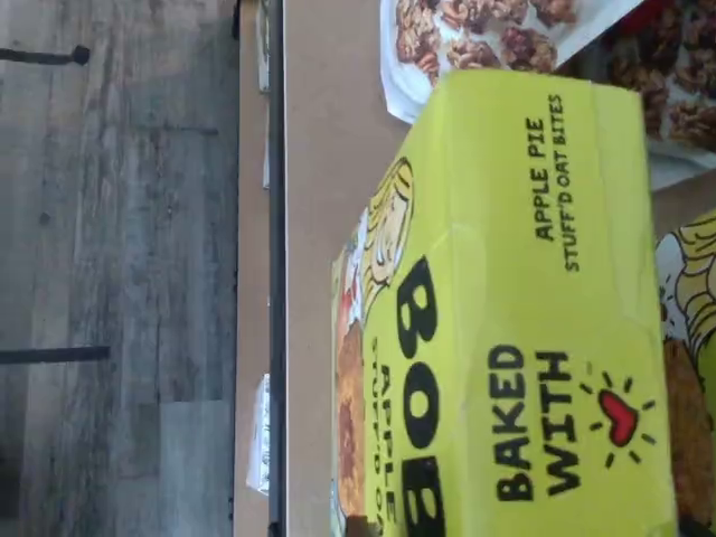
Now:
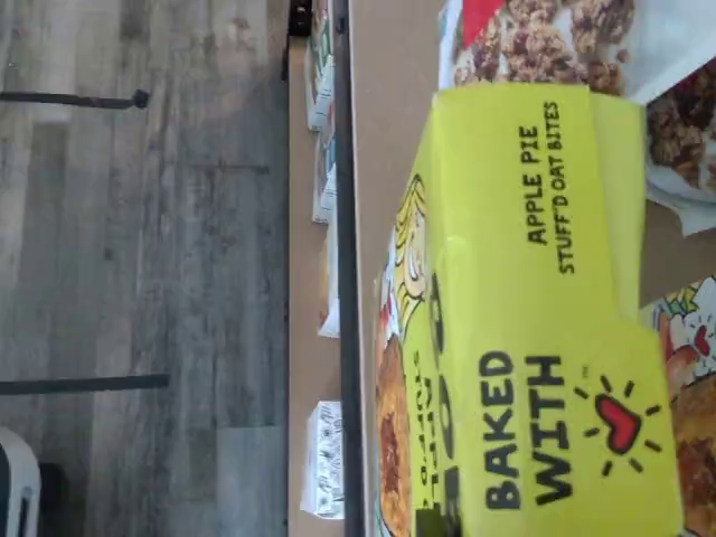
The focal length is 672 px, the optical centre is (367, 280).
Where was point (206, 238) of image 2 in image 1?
[150, 204]
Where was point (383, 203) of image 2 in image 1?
[316, 150]
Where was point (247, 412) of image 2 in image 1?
[193, 385]
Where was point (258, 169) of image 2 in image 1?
[207, 131]
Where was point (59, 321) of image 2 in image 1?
out of view
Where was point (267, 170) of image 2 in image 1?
[216, 133]
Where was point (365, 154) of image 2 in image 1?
[296, 95]
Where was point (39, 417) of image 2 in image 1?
out of view
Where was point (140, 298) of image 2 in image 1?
[78, 265]
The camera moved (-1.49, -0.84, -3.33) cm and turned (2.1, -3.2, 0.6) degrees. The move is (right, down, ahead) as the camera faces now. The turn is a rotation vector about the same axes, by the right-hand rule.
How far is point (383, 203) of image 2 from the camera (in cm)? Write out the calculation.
In image 1: (316, 150)
Lens distortion: small
Corrected for the turn = (316, 150) rotated by (-2.1, 3.2, -0.6) degrees = (353, 176)
Shift in x = 353 − 383 = -30 px
Pixels from centre = 353 − 367 = -14 px
Depth = (focal length × move right − pixels from centre × move ahead) / shift = (672 × (-1.49) − (-14) × (-3.33)) / (-30) = (-1001.28 − 46.62) / (-30) = -1047.9 / (-30) = 34.9 cm
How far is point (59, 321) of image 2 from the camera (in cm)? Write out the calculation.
In image 1: out of view, so can't triangulate
Depth ≈ 100.5 cm
